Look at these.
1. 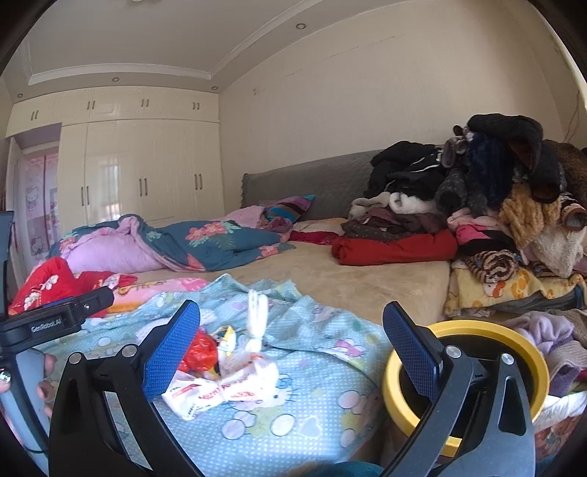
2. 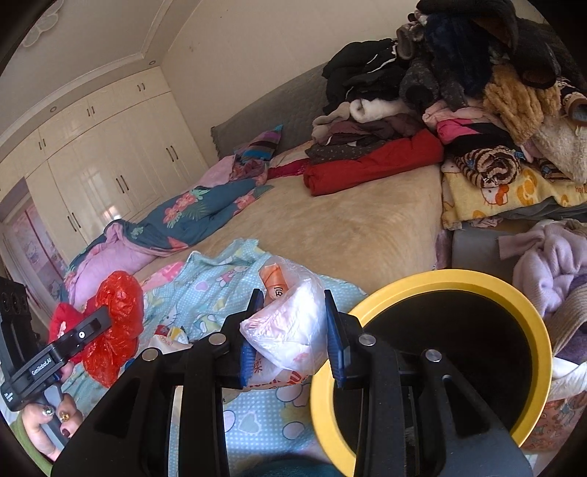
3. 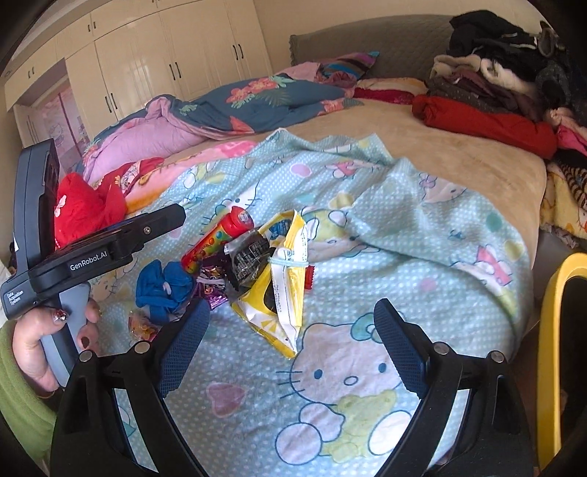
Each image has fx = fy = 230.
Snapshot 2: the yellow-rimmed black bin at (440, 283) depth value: 24.4 cm
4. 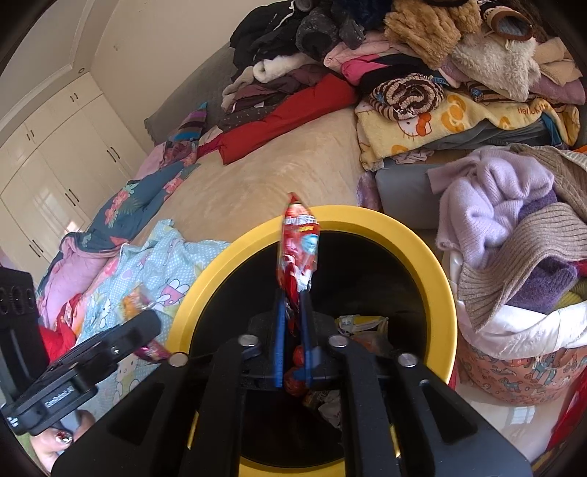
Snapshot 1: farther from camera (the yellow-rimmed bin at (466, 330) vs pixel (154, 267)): pixel (154, 267)
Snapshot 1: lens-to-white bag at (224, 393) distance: 22.8 cm
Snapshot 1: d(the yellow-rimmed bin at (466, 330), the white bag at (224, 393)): 40.5 cm
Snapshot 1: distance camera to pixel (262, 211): 169.5 cm
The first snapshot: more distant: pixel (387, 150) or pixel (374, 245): pixel (387, 150)
